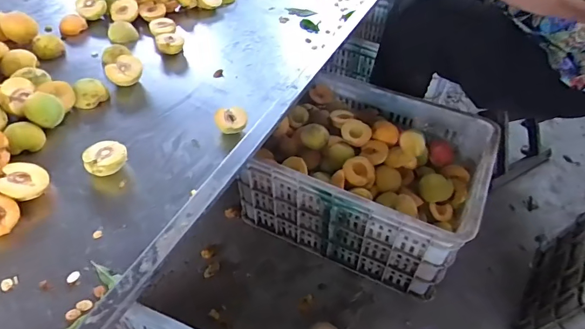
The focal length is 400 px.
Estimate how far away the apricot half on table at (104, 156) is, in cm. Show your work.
Opposite edges: (81, 157), (127, 157)
Physical size ≈ 7.1 cm
Size in the image = 127 - 81 = 46 px
Distance = focal length * physical size / size in the image = 400 * 7.1 / 46 = 61.7 cm
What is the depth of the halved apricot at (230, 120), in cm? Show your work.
Opposite edges: (214, 119), (247, 119)
Physical size ≈ 5.9 cm
Size in the image = 247 - 214 = 33 px
Distance = focal length * physical size / size in the image = 400 * 5.9 / 33 = 71.5 cm
